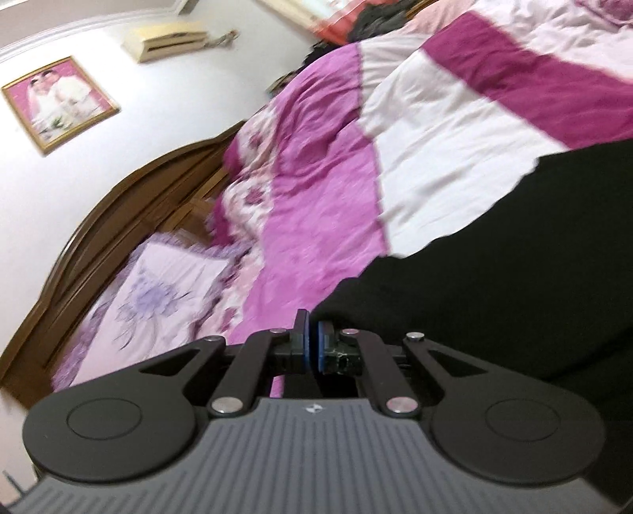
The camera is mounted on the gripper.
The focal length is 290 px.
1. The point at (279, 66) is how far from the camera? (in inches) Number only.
95.0
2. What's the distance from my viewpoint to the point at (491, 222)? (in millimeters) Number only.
277
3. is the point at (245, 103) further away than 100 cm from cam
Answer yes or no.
Yes.
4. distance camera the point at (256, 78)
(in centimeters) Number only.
245.0
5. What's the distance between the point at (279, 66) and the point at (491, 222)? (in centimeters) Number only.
277.5
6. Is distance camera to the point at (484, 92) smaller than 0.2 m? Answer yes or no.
No.
